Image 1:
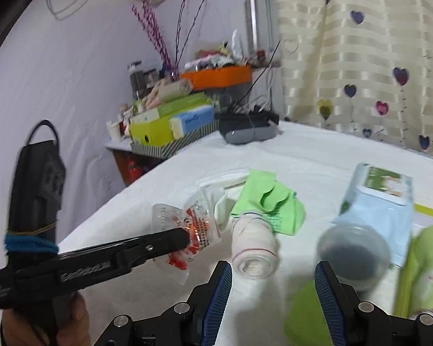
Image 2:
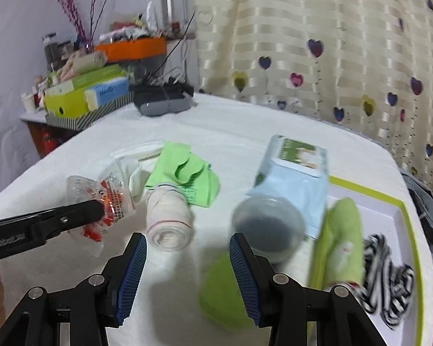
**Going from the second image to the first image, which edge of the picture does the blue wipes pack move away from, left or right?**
Left

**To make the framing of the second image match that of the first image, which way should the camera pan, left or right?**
Left

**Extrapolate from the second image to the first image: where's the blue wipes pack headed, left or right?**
Right

